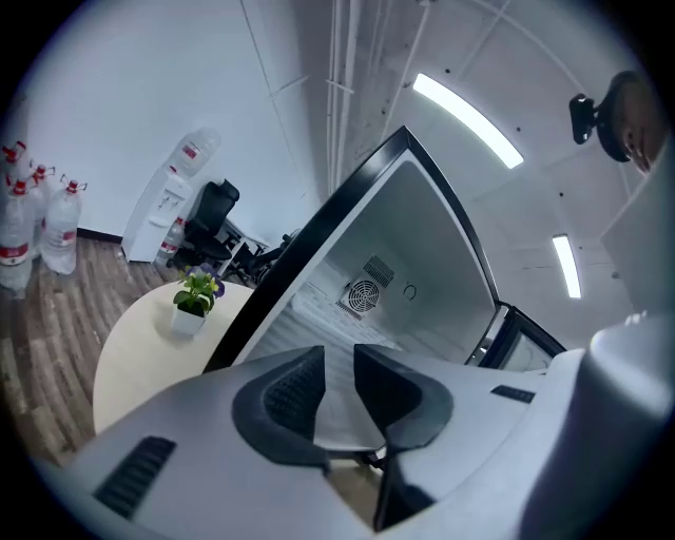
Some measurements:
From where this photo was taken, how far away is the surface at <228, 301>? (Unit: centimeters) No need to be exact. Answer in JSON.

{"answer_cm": 50}

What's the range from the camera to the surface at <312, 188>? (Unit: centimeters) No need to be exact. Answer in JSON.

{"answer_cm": 342}

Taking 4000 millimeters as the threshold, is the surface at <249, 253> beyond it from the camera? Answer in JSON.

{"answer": false}

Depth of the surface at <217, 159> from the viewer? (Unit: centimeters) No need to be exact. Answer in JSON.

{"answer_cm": 132}

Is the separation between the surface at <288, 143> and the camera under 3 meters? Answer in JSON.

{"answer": true}

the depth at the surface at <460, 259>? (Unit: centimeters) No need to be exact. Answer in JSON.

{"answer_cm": 22}

